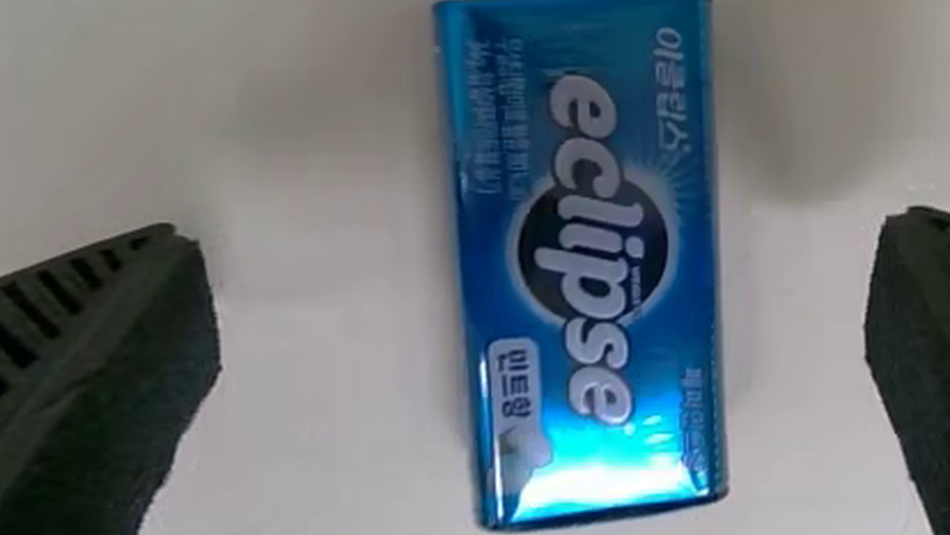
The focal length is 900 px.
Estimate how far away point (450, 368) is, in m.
0.14
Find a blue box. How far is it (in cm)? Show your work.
Position in the image: (574, 90)
Opposite edges: (460, 265), (714, 253)
Apparent size = sqrt((714 - 460)^2 + (265 - 253)^2) = 254 px
Physical size: about 3.6 cm
Distance = focal length * physical size / apparent size = 900 * 3.6 / 254 = 12.8 cm
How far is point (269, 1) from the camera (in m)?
0.13
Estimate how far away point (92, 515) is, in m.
0.09
